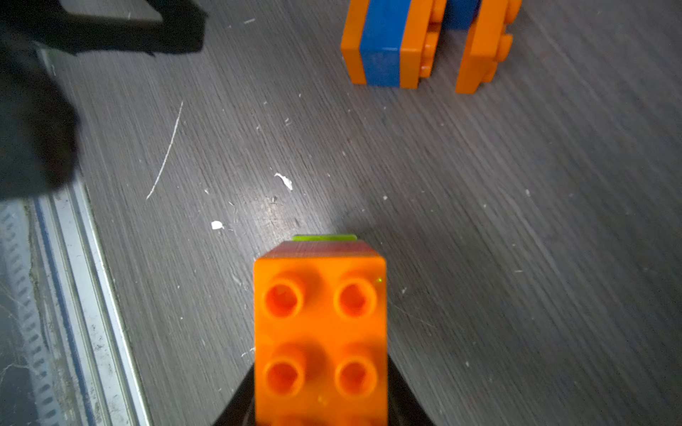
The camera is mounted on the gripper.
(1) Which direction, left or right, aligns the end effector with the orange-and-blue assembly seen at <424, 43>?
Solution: Right.
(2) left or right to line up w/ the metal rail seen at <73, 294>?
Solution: Left.
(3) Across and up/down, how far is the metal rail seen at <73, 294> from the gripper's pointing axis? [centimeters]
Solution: Left 23.9 cm, down 7.2 cm.
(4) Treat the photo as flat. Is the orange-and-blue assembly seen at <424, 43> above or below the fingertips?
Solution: Above.
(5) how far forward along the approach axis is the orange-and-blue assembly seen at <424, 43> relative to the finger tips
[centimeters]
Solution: 6.6 cm.
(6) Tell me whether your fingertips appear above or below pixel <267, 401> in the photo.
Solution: Above.
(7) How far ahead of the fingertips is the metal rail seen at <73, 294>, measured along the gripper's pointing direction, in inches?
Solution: 4.0 in.
